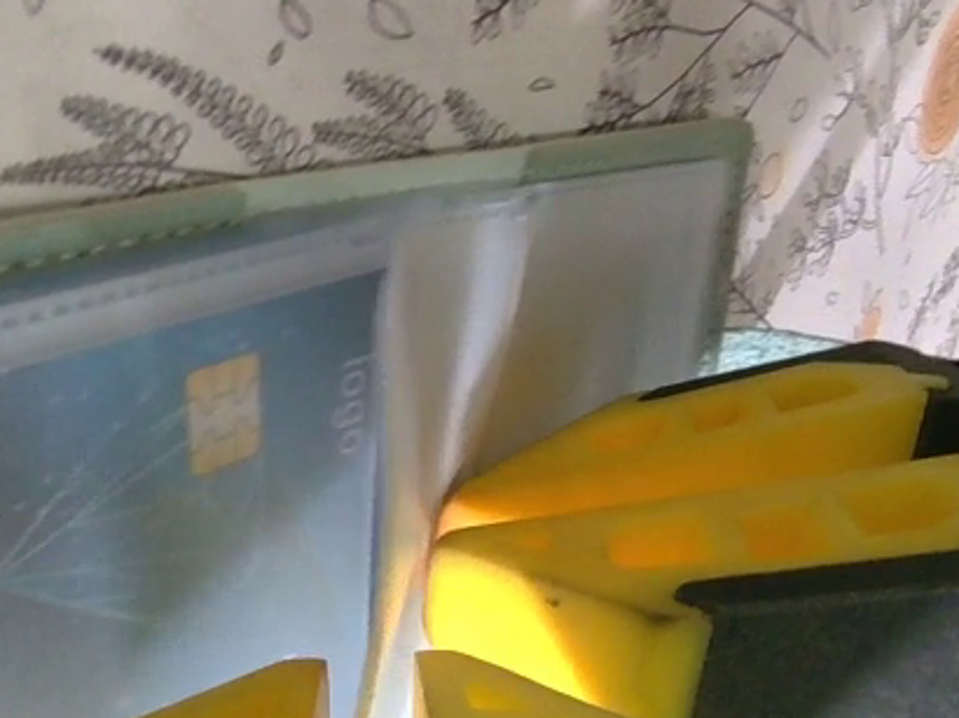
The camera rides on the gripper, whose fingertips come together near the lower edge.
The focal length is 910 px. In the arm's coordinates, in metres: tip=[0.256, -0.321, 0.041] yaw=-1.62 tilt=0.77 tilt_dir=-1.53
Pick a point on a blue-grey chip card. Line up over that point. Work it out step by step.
Blue-grey chip card: at (150, 482)
Where the gripper would land: (285, 636)
Error right in the picture ≈ -0.014 m
Error up in the picture ≈ 0.025 m
Picture right, in the arm's axes = (cos(yaw), sin(yaw)) = (cos(-1.62), sin(-1.62)) = (-0.049, -0.999)
Picture up, in the arm's axes = (-sin(yaw), cos(yaw)) = (0.999, -0.049)
Move = error right · picture right + error up · picture up = -0.014 · (-0.049, -0.999) + 0.025 · (0.999, -0.049) = (0.026, 0.013) m
Target = tip + move = (0.256, -0.321) + (0.026, 0.013) = (0.282, -0.308) m
Distance to move = √(0.026² + 0.013²) = 0.029 m
Lined up already (within 0.02 m)? 0.029 ≥ 0.02, so no
